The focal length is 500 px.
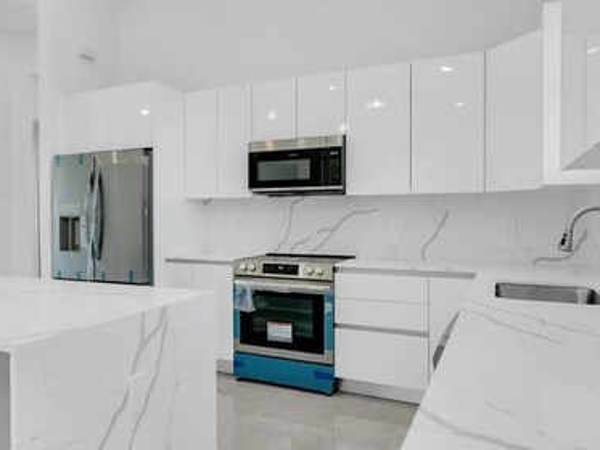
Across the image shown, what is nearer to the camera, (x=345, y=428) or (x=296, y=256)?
(x=345, y=428)

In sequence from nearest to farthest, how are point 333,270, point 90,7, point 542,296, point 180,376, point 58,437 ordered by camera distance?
point 58,437 < point 180,376 < point 542,296 < point 333,270 < point 90,7

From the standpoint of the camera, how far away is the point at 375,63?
13.1 ft

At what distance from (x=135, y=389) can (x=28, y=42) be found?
5.20 m

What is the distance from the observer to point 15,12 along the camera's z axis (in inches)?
184

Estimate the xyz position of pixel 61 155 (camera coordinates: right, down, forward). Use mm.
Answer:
(-1913, -563, 3811)

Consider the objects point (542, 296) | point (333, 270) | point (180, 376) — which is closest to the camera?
point (180, 376)

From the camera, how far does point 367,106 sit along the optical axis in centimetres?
360

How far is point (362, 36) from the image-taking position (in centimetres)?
401

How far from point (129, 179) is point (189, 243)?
2.62 feet

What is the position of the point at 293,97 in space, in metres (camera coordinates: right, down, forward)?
(-0.07, -0.94, 3.76)

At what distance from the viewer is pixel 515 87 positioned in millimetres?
3223

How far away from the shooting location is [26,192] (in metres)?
5.18

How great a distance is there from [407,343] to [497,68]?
1.77 metres

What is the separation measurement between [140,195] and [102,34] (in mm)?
1768

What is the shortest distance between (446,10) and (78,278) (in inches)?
132

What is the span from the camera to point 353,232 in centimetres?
398

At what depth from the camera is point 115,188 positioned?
363cm

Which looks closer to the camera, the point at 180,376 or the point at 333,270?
the point at 180,376

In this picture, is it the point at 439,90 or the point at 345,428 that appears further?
the point at 439,90

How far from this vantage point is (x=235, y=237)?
427 cm

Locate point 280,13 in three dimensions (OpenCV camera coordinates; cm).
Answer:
(-18, -174, 421)

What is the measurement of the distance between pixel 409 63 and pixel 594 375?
113 inches
